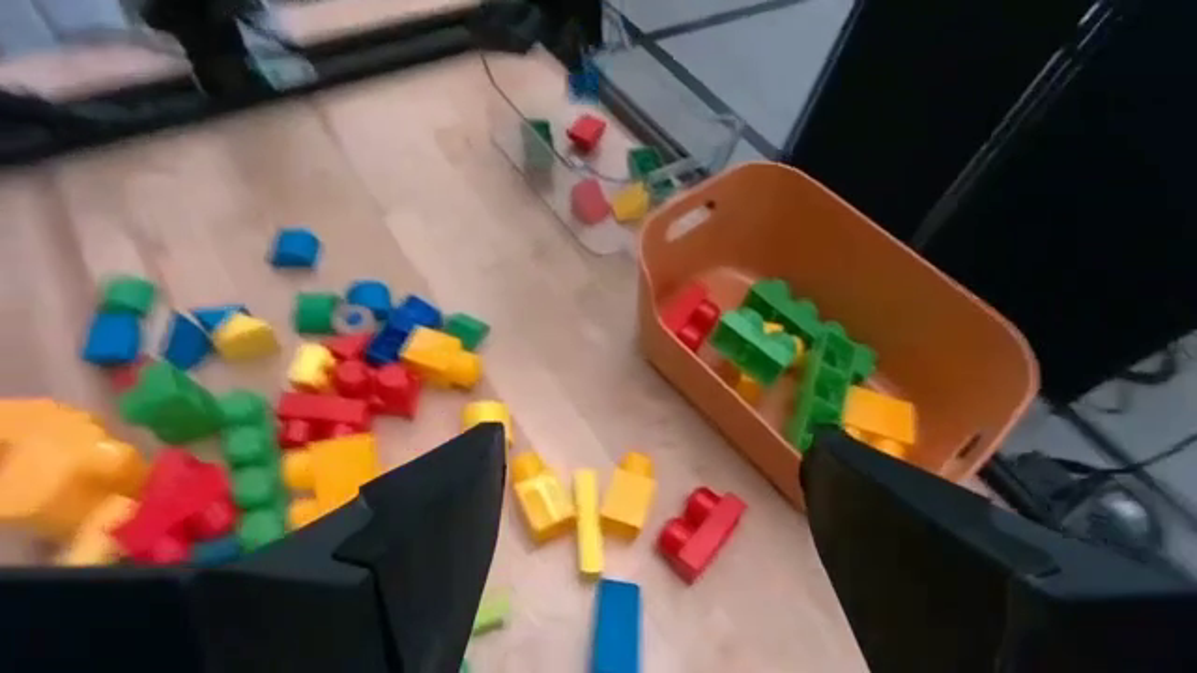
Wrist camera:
the large yellow block @ (633, 485) physical width (inches) ... 1.3
the small green block @ (468, 328) distance from lens (inches) ... 19.8
est. length of the large yellow block @ (633, 485) (inches) ... 2.4
estimated 3D distance, the small green block @ (468, 328) to the large yellow block @ (633, 485) (inches) ... 7.4
